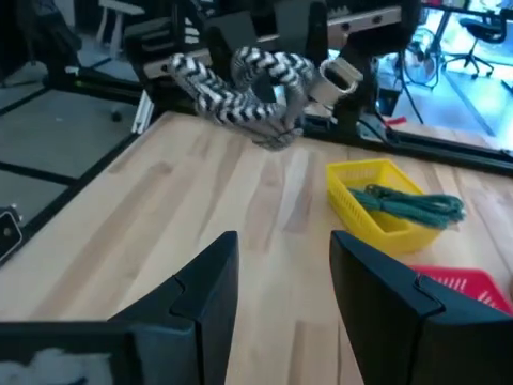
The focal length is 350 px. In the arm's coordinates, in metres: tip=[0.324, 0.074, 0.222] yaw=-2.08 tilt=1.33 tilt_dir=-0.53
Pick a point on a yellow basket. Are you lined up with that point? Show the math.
Yellow basket: at (392, 234)
Where the gripper would land, going straight down: below the image
Gap right in the image: about 0.157 m
Gap up in the image: about 0.223 m
Image right, in the arm's axes = (cos(yaw), sin(yaw)) = (cos(-2.08), sin(-2.08)) = (-0.487, -0.873)
Image up, in the arm's axes = (-sin(yaw), cos(yaw)) = (0.873, -0.487)
Move = gap right * image right + gap up * image up = 0.157 * (-0.487, -0.873) + 0.223 * (0.873, -0.487) = (0.118, -0.246) m
New position = tip + move = (0.324, 0.074) + (0.118, -0.246) = (0.442, -0.172) m
Length of the move = sqrt(0.118^2 + (-0.246)^2) = 0.273 m
Lined up (within 0.02 m)? 0.273 >= 0.02, so no
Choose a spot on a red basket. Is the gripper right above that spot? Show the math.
Red basket: at (468, 281)
Where the gripper would land, going straight down: below the image
Gap right in the image: about 0.224 m
Gap up in the image: about 0.165 m
Image right, in the arm's axes = (cos(yaw), sin(yaw)) = (cos(-2.08), sin(-2.08)) = (-0.487, -0.873)
Image up, in the arm's axes = (-sin(yaw), cos(yaw)) = (0.873, -0.487)
Move = gap right * image right + gap up * image up = 0.224 * (-0.487, -0.873) + 0.165 * (0.873, -0.487) = (0.035, -0.276) m
New position = tip + move = (0.324, 0.074) + (0.035, -0.276) = (0.359, -0.202) m
Length of the move = sqrt(0.035^2 + (-0.276)^2) = 0.278 m
Lined up (within 0.02 m)? 0.278 >= 0.02, so no
